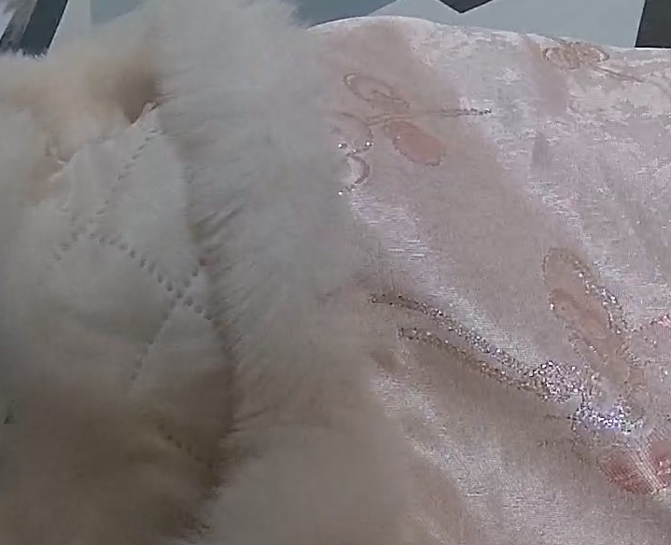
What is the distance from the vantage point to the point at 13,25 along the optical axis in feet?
1.337

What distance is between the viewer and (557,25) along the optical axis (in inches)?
11.53

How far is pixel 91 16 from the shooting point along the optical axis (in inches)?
14.84

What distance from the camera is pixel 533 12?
11.92 inches
